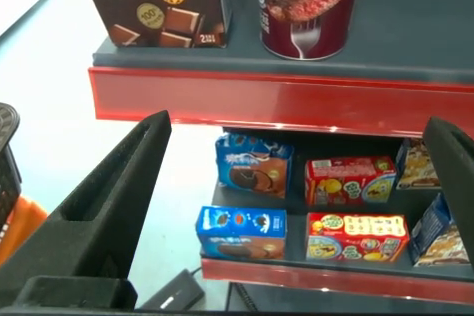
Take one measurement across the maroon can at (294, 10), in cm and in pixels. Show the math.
True size: about 6.0 cm
Opposite edges: (261, 10), (352, 10)
Size in pixels = 352 - 261 = 91 px
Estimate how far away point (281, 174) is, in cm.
58.5
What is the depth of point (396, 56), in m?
0.228
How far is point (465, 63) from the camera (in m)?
0.222
